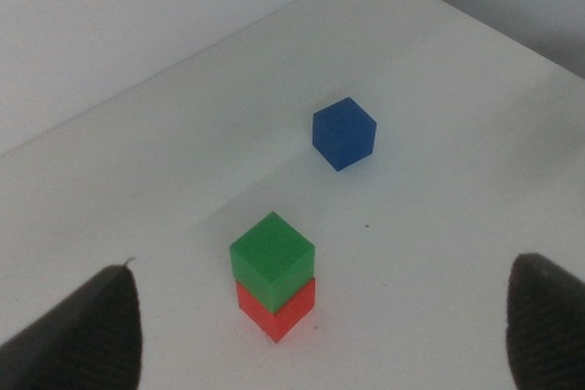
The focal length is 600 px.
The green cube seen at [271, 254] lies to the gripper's left.
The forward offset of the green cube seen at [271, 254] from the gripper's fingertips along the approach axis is 32 centimetres.
